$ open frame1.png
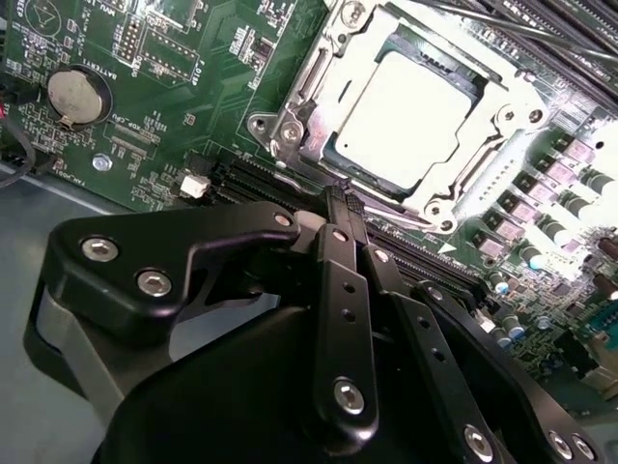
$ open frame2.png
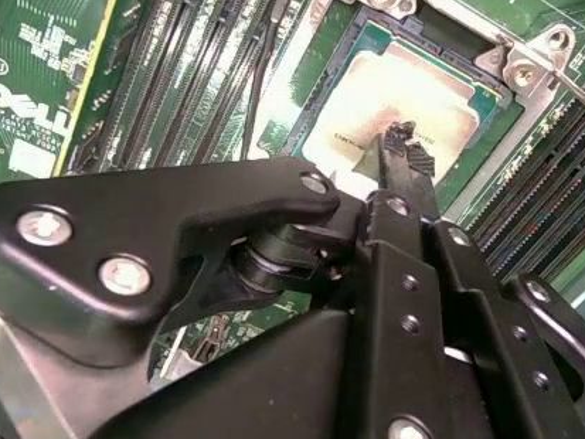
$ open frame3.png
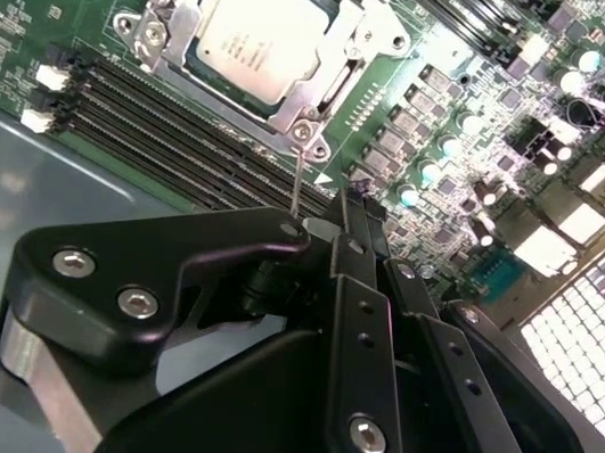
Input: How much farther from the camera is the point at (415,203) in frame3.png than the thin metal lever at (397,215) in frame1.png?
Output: 3.6 cm.
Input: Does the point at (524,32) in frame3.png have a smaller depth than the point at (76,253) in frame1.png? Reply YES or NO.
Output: NO.
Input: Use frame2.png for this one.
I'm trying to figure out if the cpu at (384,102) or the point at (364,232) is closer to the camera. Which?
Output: The point at (364,232).
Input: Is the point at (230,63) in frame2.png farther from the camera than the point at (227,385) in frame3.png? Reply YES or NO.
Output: YES.
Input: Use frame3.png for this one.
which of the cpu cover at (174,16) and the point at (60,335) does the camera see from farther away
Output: The cpu cover at (174,16).
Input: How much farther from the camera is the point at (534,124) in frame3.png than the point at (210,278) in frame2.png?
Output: 8.4 cm.
